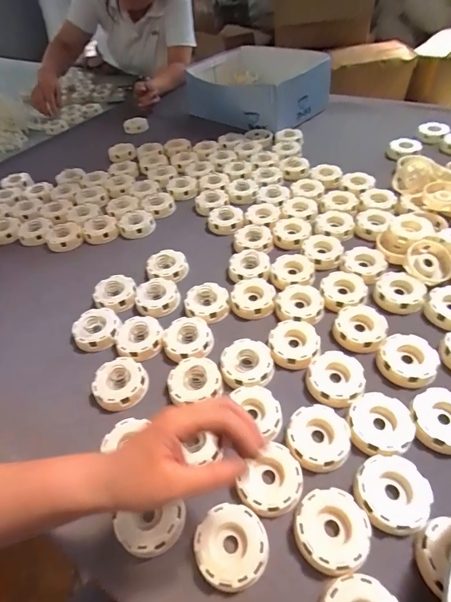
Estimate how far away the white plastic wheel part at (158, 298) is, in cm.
55.9
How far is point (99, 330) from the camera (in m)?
0.512
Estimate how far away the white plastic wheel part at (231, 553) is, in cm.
33.6
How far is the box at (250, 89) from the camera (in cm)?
97.7
